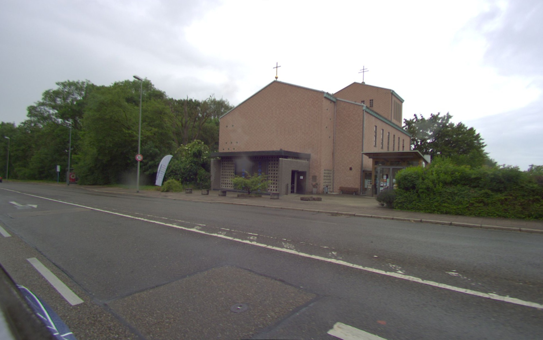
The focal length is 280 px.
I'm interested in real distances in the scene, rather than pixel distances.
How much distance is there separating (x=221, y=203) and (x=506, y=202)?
1372cm

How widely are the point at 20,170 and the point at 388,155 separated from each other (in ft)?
255

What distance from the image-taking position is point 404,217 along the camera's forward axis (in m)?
10.8

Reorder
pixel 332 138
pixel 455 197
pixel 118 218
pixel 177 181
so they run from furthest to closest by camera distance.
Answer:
pixel 177 181 → pixel 332 138 → pixel 455 197 → pixel 118 218

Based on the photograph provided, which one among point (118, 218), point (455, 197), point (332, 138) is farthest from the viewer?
point (332, 138)

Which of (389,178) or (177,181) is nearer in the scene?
(389,178)

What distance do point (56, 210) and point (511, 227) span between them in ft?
54.6

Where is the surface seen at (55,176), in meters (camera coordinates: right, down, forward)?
(-46.26, 1.57, 61.61)

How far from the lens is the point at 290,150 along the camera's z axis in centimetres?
2996

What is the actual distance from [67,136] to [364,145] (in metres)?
54.2

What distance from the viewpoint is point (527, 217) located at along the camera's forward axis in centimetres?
1049

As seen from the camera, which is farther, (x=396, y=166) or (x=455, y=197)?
(x=396, y=166)

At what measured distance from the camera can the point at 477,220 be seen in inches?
403

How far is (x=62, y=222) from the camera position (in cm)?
867

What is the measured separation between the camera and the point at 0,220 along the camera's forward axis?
9.33 metres

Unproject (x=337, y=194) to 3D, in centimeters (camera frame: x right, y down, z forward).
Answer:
(676, 240, 2701)

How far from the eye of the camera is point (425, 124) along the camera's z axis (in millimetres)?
53123

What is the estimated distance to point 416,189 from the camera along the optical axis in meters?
13.2

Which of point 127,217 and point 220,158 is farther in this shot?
point 220,158

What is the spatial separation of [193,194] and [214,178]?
5721 mm

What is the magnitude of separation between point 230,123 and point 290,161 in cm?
1319

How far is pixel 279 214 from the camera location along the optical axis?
11439 millimetres

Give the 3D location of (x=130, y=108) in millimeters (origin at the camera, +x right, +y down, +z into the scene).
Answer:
(-16765, -7241, 34664)
